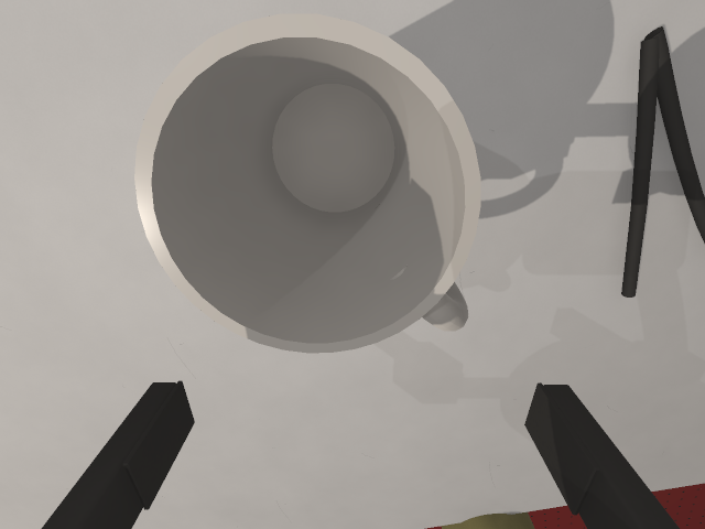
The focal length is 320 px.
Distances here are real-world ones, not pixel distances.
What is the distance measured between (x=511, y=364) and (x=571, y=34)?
0.191 metres

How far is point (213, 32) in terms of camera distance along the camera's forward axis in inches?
5.57

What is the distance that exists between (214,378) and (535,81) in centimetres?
26.0

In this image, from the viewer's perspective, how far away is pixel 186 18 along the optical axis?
0.457ft

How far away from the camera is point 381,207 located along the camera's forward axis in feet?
0.479

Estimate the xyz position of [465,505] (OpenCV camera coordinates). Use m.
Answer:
(0.105, 0.224, 0.301)

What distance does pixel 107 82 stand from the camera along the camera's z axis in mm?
149

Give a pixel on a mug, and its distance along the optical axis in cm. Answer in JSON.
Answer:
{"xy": [310, 184], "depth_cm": 16.7}

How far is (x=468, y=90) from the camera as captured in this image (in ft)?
0.500

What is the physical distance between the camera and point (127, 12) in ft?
0.453

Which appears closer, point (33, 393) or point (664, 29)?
point (664, 29)

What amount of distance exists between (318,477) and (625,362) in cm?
25.5

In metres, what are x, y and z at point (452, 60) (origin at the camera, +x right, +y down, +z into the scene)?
(0.045, -0.093, 0.147)

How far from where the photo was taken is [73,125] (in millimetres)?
157

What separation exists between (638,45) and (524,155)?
62mm

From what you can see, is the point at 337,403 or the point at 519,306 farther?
the point at 337,403

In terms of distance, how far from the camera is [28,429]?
0.821ft

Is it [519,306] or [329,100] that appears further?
[519,306]
